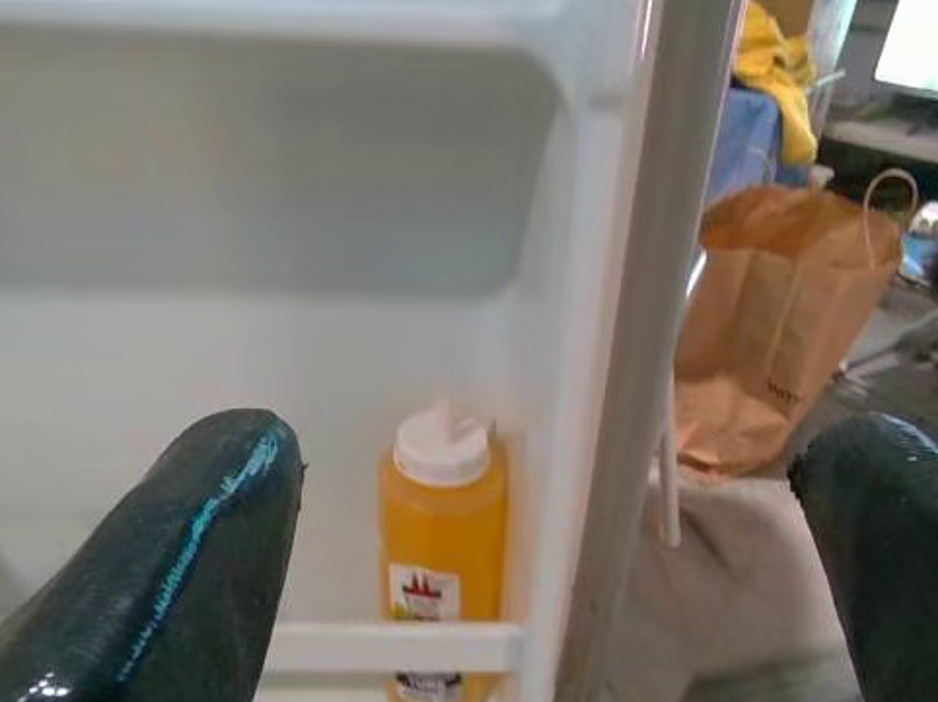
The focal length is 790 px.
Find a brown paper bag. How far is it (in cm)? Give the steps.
Location: (789, 335)
Edges: (754, 472), (812, 190)
Size in the image = sqrt((812 - 754)**2 + (472 - 190)**2) = 288 px
Actual size ~ 37.6 cm
Depth = focal length * actual size / size in the image = 790 * 37.6 / 288 = 103.1 cm
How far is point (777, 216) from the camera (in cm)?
103.0
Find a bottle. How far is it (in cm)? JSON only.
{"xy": [442, 549], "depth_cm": 33.3}
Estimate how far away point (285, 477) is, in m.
0.091
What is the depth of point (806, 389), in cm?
99.2
